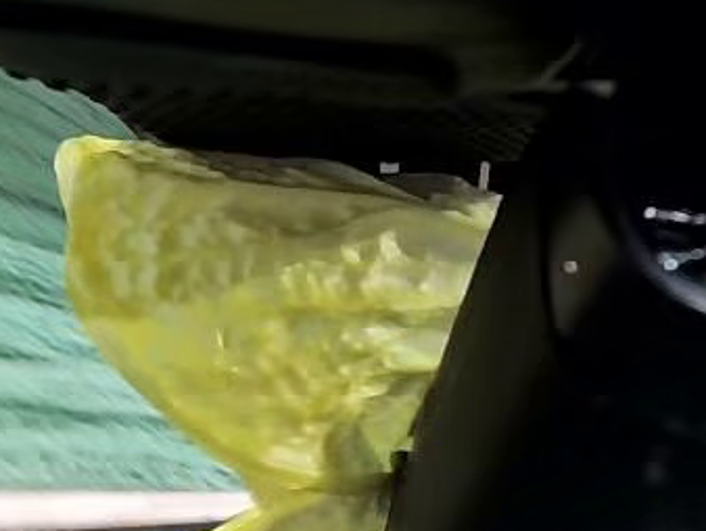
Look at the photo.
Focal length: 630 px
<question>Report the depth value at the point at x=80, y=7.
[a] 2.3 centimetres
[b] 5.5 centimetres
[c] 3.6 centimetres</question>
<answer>[b]</answer>
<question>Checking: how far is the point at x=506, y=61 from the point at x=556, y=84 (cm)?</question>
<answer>0.5 centimetres.</answer>
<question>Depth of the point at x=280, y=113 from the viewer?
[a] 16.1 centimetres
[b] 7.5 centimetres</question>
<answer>[b]</answer>
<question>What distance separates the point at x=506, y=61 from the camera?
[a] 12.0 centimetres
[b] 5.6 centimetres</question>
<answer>[b]</answer>
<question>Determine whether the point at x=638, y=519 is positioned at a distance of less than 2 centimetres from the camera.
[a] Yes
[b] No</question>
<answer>[b]</answer>
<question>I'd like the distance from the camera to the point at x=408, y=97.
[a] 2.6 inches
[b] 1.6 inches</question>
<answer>[a]</answer>
